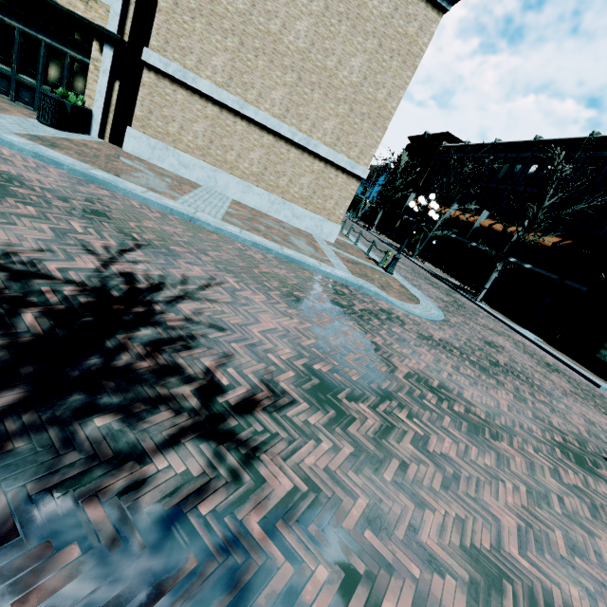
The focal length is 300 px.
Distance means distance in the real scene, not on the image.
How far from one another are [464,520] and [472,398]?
3124mm

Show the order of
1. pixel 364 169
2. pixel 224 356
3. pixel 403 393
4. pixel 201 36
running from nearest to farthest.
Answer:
pixel 224 356, pixel 403 393, pixel 201 36, pixel 364 169

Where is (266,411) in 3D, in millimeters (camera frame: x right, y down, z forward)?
(-360, 1063, 2996)

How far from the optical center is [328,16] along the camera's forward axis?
10.9m

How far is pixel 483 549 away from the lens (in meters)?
2.67

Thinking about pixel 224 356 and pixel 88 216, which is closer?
pixel 224 356

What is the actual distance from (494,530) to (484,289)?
62.0 ft

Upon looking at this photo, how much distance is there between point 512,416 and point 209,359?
18.5 ft

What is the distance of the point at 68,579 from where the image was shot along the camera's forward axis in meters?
1.45

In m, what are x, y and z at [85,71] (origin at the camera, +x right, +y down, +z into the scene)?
(-7.77, -8.28, 10.84)

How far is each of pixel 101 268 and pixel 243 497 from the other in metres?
3.36

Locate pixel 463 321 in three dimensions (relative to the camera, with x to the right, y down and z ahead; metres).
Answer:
(6.41, 0.70, 12.16)

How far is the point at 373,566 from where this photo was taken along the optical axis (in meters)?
2.12

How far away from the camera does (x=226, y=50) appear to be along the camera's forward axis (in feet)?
35.9

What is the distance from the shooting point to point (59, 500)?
66.6 inches

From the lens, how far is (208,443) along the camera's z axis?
7.88ft

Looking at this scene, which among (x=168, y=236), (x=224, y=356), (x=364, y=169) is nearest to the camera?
(x=224, y=356)

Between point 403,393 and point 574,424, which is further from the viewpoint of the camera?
point 574,424

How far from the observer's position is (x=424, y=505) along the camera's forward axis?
9.23 feet

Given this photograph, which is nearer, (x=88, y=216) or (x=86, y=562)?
(x=86, y=562)

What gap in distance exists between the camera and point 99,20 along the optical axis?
398 inches

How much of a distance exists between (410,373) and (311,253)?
19.0ft

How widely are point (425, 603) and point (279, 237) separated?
9225 mm
